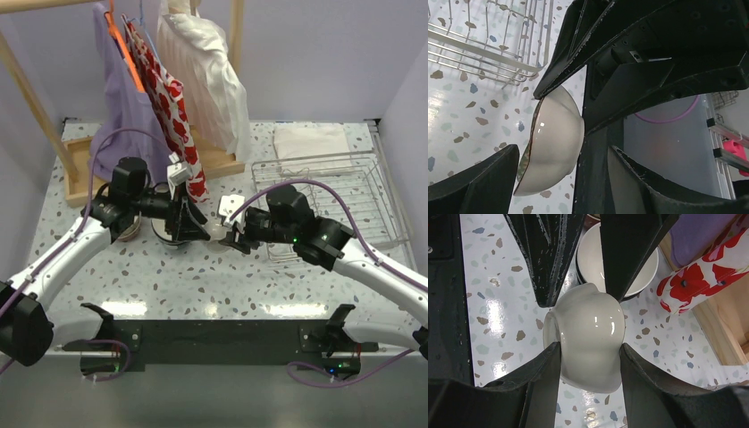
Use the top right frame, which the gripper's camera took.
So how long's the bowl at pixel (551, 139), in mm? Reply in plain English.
78 mm, roughly.
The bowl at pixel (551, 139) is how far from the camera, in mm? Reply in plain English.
The depth is 144 mm.
